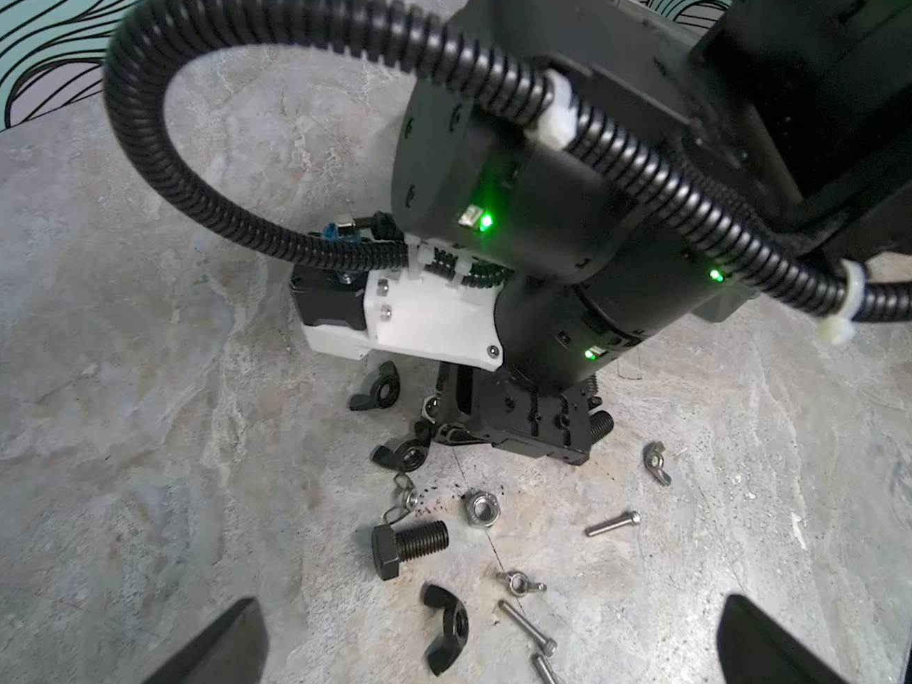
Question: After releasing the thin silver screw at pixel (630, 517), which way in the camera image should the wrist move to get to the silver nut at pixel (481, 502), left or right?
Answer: left

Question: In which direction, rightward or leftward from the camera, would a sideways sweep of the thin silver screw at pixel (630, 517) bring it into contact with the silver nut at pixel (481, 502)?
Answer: leftward

